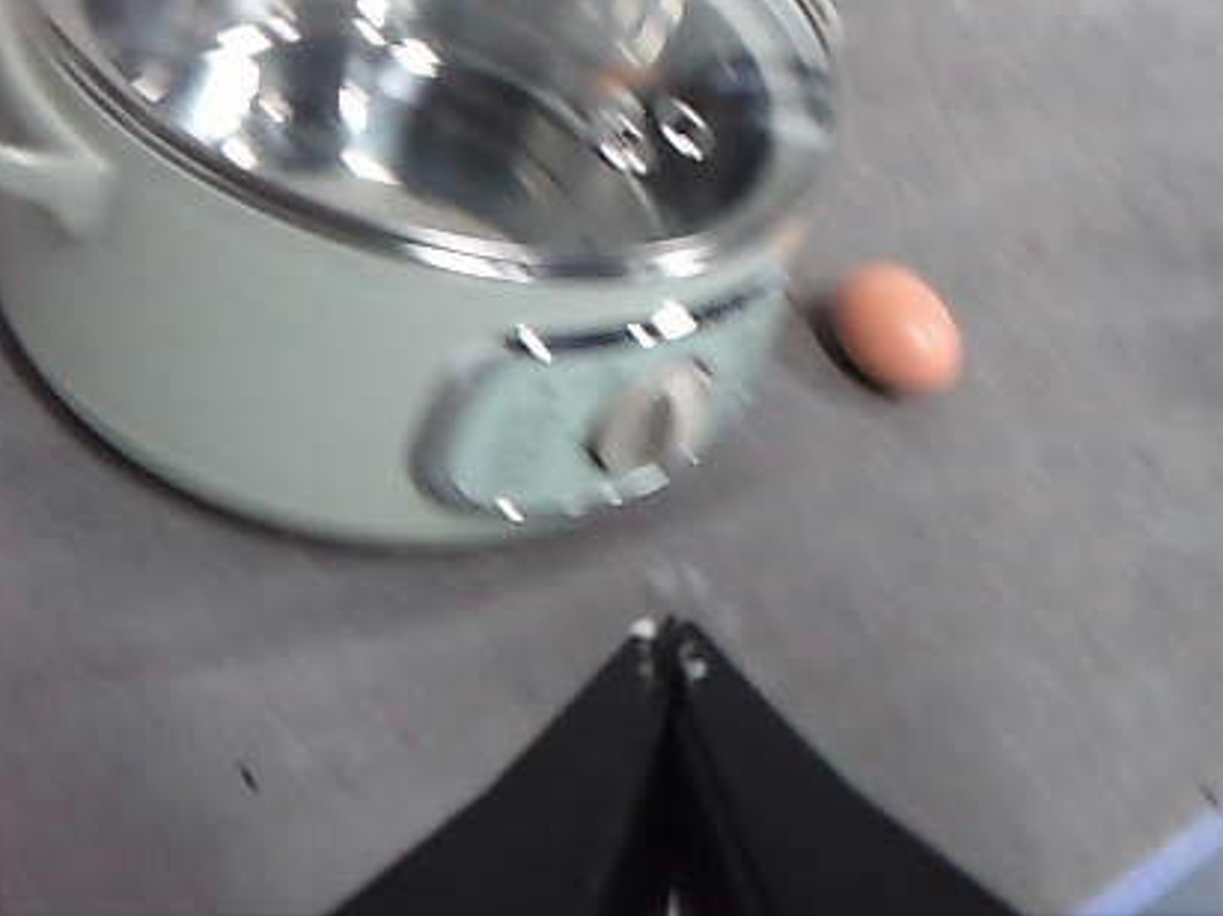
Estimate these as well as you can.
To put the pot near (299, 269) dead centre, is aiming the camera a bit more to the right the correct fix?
No.
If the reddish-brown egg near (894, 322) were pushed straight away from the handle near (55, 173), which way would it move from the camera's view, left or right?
Right.
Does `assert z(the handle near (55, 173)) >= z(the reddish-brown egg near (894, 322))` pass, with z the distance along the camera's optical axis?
No.
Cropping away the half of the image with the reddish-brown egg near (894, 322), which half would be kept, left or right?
Left.
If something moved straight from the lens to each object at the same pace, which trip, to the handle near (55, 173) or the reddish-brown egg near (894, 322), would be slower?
The reddish-brown egg.
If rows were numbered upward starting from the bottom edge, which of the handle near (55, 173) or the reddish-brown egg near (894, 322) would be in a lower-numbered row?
The reddish-brown egg.
